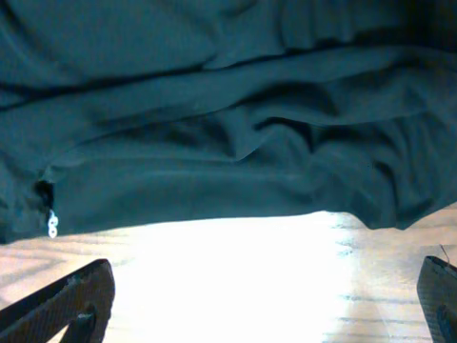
Figure out whether the black fabric at [166, 110] lies left or right of the hand.
left
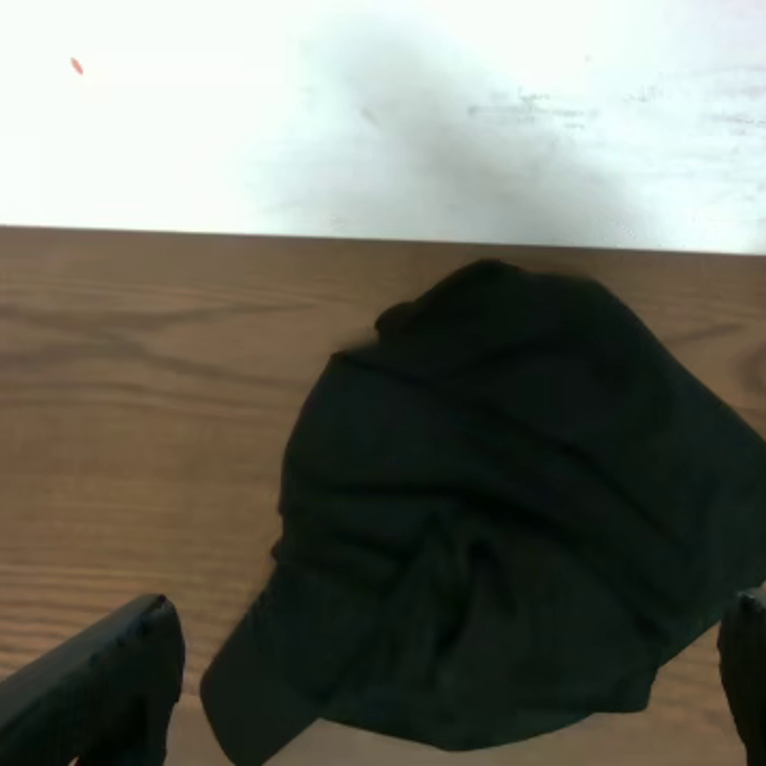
Figure out whether the black fabric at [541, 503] lies left or right of the hand.
right
